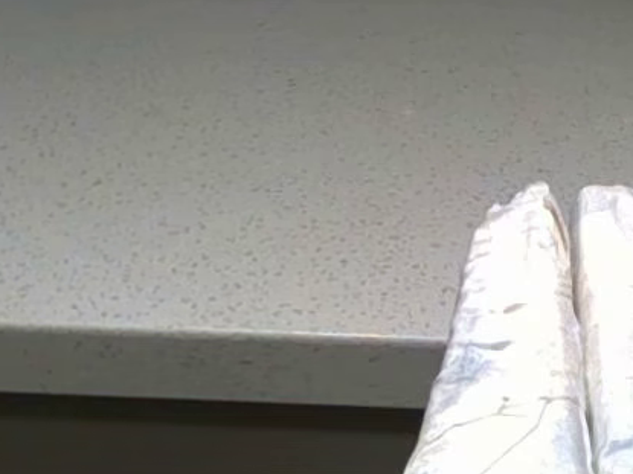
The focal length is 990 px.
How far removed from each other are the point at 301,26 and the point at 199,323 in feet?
0.90

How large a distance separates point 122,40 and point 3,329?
0.824 ft

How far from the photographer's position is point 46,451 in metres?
0.48

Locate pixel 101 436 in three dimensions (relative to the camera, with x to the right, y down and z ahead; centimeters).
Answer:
(-9.6, 9.2, 46.9)

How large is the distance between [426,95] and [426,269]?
156 millimetres

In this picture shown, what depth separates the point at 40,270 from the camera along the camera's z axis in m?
0.44

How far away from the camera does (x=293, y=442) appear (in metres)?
0.45

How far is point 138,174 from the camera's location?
19.54 inches

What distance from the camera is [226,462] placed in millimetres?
467

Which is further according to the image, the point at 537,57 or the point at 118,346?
the point at 537,57

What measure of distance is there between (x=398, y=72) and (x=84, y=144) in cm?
17.6

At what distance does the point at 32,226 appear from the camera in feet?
1.53

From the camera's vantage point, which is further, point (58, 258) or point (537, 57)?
point (537, 57)

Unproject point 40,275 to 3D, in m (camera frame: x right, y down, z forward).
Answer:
(-0.113, 0.017, 0.439)

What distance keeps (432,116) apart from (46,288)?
21.8cm

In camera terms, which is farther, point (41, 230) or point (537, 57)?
point (537, 57)

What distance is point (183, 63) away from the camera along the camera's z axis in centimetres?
59.0

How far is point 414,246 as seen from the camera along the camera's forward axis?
17.35 inches

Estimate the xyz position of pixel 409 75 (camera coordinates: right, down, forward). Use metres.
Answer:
(0.055, -0.091, 0.568)

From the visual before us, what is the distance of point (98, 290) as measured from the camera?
42.7 centimetres

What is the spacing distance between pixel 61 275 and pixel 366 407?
0.459 ft
